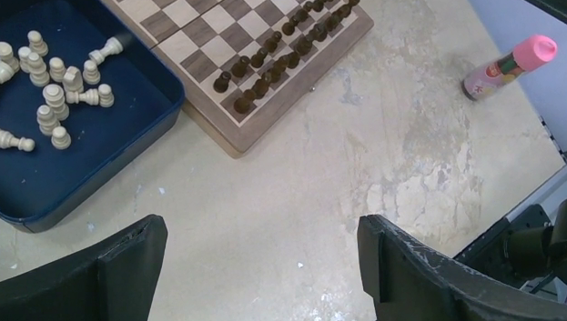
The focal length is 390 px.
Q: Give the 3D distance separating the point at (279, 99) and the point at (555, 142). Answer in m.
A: 0.531 m
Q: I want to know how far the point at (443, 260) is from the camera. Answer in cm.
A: 9.8 cm
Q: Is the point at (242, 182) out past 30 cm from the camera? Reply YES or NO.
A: YES
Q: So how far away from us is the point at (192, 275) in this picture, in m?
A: 0.378 m
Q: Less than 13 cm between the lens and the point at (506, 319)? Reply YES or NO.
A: YES
